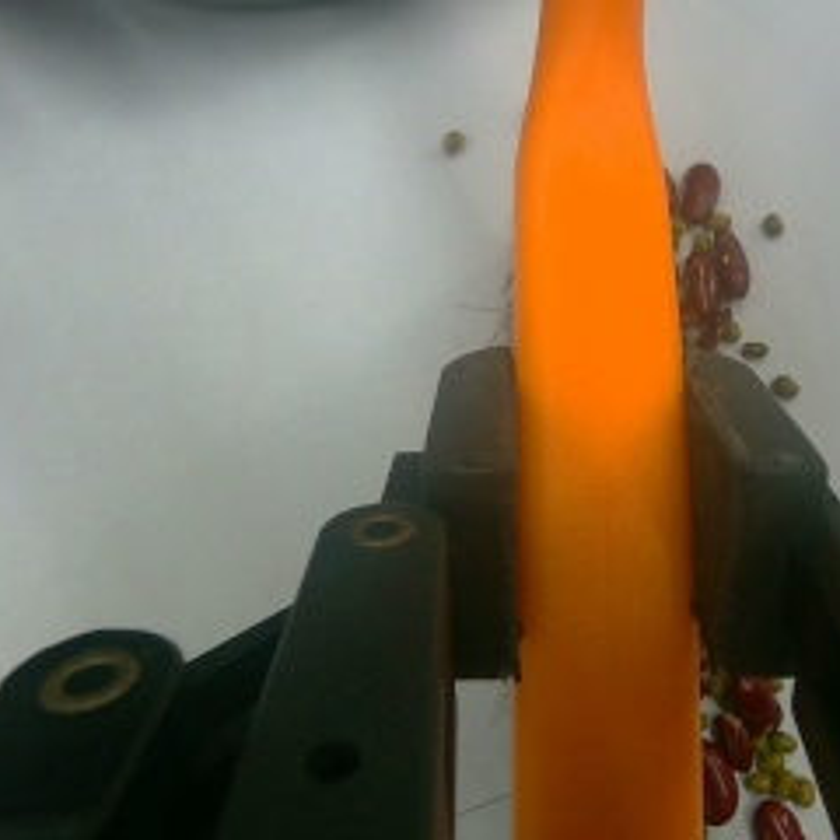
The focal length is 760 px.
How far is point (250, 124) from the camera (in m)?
0.197
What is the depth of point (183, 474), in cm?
17.1
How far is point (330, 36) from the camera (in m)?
0.203
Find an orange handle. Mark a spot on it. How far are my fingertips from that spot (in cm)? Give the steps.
Where the fingertips would meet: pixel (594, 464), depth ≈ 11.2 cm
Orange handle: pixel (610, 649), depth ≈ 8.0 cm
Ahead = object depth − fingertip depth = 8.0 − 11.2 = -3.2 cm
Right of the fingertips ≈ -0.1 cm
Down from the fingertips ≈ 1.8 cm
Straight-line distance = √(ahead² + right² + down²) = √((-3.2)² + (-0.1)² + 1.8²) = 3.7 cm
